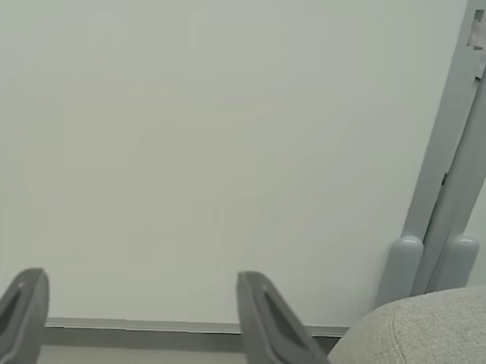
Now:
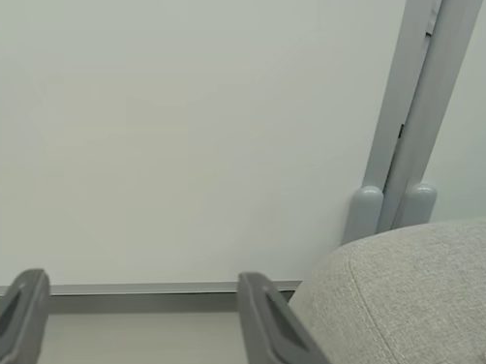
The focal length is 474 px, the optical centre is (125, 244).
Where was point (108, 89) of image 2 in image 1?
[148, 131]
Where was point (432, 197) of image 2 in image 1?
[474, 249]
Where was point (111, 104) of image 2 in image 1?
[150, 145]
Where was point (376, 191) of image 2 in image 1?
[416, 241]
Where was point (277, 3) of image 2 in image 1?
[321, 53]
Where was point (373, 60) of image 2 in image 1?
[417, 111]
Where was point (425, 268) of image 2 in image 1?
[474, 339]
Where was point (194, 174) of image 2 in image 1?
[229, 217]
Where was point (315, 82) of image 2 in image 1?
[356, 131]
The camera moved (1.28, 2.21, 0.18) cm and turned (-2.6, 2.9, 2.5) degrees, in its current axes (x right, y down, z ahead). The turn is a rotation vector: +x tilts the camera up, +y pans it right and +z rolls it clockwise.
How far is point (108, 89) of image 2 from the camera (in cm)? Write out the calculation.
In image 1: (148, 131)
Lens distortion: small
Without the rotation = (148, 131) rotated by (2.6, -2.9, -2.5) degrees = (119, 108)
Parallax in y = 108 - 89 = 19 px
Pixels from centre = 108 - 244 = -136 px
Depth = (focal length * move down - pixels from centre * move ahead) / parallax = (474 * 2.21 - (-136) * 0.18) / 19 = (1047.54 - (-24.48)) / 19 = 1072.02 / 19 = 56.4 cm
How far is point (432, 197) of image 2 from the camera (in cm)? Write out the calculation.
In image 1: (474, 249)
Lens distortion: too large to triangulate
Estimated depth ~ 61.9 cm
